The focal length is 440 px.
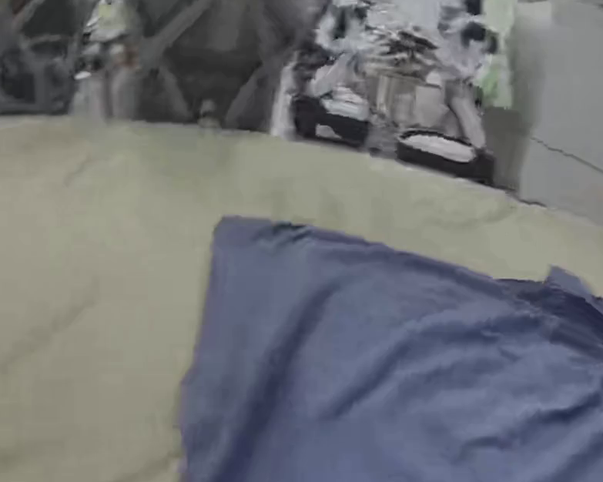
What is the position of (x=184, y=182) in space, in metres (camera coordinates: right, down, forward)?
(-0.177, -0.093, 0.665)

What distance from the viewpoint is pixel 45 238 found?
0.422m

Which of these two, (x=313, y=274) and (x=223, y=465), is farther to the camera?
(x=313, y=274)

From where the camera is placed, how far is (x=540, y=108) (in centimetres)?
297.4

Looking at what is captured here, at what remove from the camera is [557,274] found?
589 millimetres

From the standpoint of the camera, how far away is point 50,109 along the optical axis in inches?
53.16

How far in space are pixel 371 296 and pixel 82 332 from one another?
27.8 centimetres

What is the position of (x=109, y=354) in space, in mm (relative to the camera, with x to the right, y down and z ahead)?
(-136, 79, 284)

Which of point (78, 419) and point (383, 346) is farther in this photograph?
point (383, 346)

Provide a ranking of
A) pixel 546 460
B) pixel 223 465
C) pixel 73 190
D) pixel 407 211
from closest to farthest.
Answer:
pixel 223 465 → pixel 546 460 → pixel 73 190 → pixel 407 211

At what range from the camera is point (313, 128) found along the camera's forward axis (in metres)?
3.792

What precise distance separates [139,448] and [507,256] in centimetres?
65.8

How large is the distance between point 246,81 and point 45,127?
0.538 m

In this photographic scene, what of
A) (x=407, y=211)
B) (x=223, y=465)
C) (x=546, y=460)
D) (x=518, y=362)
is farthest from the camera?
(x=407, y=211)

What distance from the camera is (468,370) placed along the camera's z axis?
0.366 m

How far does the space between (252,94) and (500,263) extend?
2.671 ft

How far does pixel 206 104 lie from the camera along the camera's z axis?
3.739 feet

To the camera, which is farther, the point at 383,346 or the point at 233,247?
the point at 233,247

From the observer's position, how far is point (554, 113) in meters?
2.969

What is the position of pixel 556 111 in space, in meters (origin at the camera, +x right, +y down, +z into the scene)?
(1.935, -1.026, 2.958)

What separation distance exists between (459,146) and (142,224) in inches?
118.28

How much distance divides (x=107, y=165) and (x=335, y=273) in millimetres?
455

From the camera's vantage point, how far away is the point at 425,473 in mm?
253
